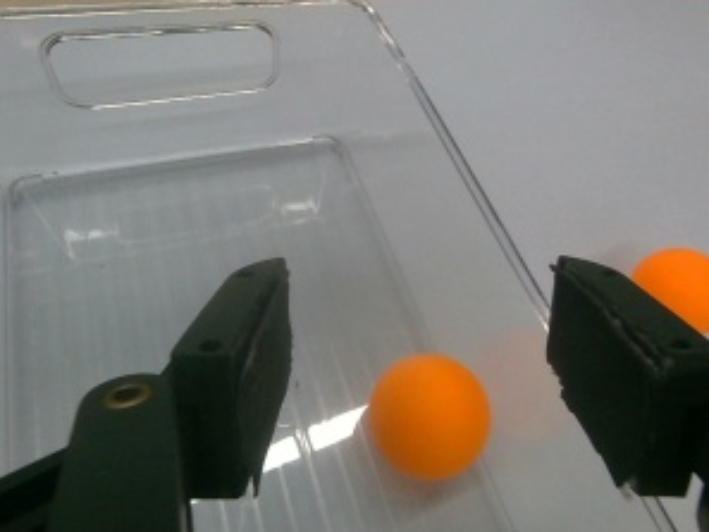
How far is pixel [20, 282] from me, looking through this camera in centimeters? A rough figure will do. Number only. 20
Find the depth of the bin @ [161, 194]. Use centimeters. A rough figure will do. Number only. 23
distance from camera to pixel [543, 130] in centimeters? A rough figure will do. Number only. 30
For pixel [385, 161] and pixel [693, 299], which is farther from the camera? pixel [385, 161]
depth of pixel [328, 337]
Use centimeters. A rough figure will do. Number only. 21
From this vantage point, how far off is pixel [65, 58] in centimeters? A rough figure will do. Number only. 27
Camera distance of pixel [595, 158] in centimeters? A rough figure will do. Number only. 29
